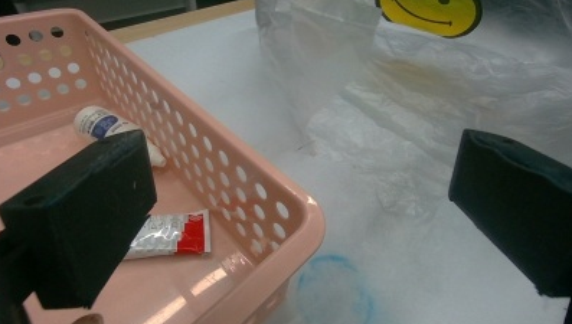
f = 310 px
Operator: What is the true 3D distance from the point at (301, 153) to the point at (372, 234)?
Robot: Roughly 90 millimeters.
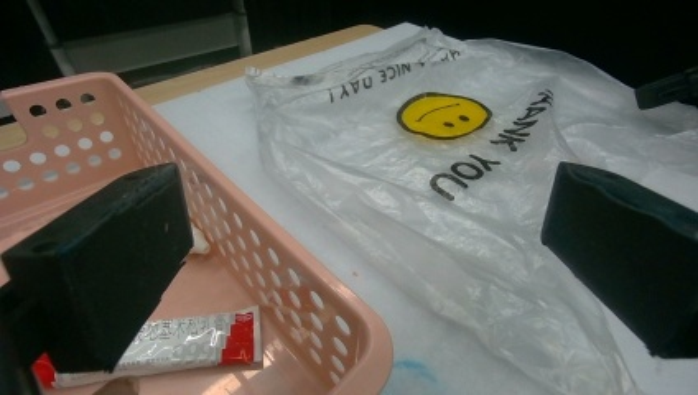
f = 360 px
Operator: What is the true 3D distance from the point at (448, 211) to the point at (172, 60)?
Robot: Roughly 1628 millimeters.
